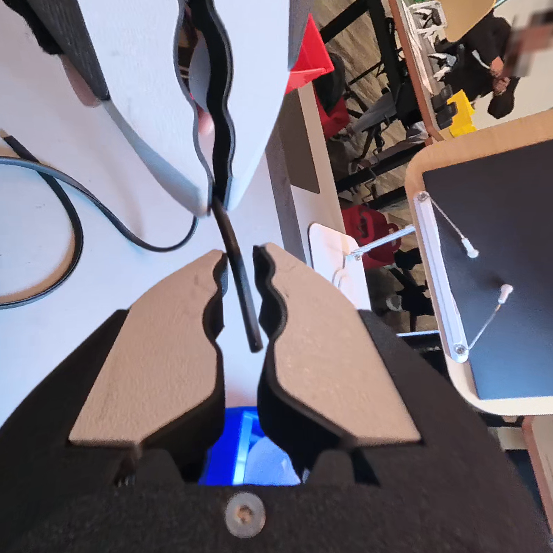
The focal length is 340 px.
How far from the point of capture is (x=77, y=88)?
11.1cm

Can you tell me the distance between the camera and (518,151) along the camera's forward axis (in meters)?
0.446

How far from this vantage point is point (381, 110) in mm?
2315

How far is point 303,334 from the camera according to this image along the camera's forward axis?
3.43 inches

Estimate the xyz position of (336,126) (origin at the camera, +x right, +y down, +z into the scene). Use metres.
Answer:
(0.342, -0.892, 2.056)

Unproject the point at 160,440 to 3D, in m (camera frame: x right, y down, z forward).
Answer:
(-0.022, 0.031, 0.063)

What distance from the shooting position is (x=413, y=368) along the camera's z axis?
0.264 feet

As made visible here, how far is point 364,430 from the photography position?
6.6cm

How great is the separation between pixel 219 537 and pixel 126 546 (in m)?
0.013

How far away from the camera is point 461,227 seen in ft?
1.467

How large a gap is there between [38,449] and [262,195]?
43.5 centimetres

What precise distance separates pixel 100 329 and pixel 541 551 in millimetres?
93

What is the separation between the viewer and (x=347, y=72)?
3.220m

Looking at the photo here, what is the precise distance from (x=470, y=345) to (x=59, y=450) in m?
0.442

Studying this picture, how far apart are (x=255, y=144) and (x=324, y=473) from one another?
0.350 ft

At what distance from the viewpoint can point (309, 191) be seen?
57.3 cm

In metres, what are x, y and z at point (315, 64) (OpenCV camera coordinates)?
(0.053, -0.307, 0.499)
